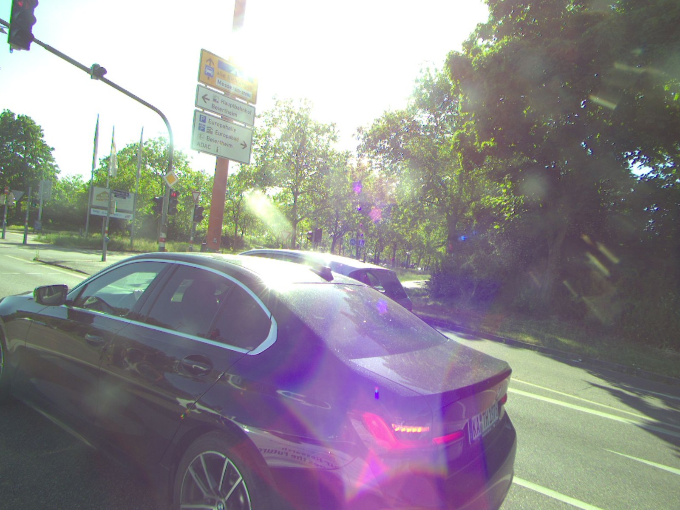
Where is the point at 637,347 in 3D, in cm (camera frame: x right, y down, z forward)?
(788, 236, 1064)

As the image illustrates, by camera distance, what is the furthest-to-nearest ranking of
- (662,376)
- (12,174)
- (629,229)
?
(12,174) → (629,229) → (662,376)

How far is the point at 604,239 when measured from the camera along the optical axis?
1539 cm

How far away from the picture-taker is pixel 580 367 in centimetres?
885

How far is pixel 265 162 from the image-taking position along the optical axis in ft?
115

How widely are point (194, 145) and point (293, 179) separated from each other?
21.3 meters

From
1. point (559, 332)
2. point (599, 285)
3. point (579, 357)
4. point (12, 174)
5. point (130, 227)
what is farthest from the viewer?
point (130, 227)

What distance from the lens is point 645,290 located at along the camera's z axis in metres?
11.8

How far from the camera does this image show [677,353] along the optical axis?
33.4ft

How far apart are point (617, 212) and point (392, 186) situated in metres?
20.2

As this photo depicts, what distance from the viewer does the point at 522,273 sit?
15.5 m

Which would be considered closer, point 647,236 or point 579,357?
point 579,357

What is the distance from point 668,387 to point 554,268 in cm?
542

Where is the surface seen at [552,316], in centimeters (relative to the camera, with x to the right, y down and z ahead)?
(685, 191, 1312)

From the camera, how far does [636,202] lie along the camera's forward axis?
13668 mm

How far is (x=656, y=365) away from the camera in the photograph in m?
8.98

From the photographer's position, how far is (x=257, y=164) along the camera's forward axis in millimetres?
36608

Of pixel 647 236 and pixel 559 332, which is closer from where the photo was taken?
pixel 559 332

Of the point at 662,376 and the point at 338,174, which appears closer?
the point at 662,376

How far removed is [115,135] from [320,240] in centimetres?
2557

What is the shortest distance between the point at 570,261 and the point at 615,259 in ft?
7.13

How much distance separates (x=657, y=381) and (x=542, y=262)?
8316mm

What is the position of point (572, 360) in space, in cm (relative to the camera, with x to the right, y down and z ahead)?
(556, 243, 968)
